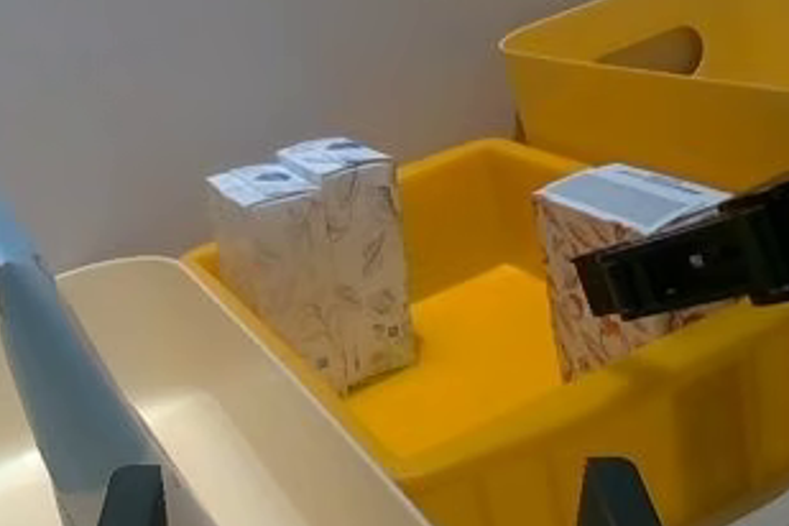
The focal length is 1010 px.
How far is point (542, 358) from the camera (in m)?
0.445
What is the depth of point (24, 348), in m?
0.209
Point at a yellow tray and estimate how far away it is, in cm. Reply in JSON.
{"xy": [726, 407], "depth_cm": 31.1}
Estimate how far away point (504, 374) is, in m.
0.441
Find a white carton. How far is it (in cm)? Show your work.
Pixel: (356, 177)
Edge pixels: (330, 139), (397, 367)
Span in pixels = sqrt((397 - 330)^2 + (367 - 139)^2) = 238 px
True span: about 10.6 cm
Depth = focal length * true span / span in pixels = 1010 * 10.6 / 238 = 45.0 cm
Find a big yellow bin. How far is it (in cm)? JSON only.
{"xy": [777, 98], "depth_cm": 33.2}
